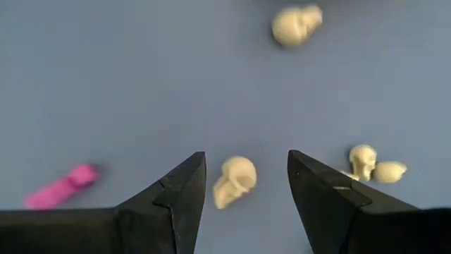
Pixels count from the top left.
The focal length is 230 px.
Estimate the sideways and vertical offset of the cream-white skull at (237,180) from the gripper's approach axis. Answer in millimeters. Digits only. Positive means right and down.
(-3, 26)

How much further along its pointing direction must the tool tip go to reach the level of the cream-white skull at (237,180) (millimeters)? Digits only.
26

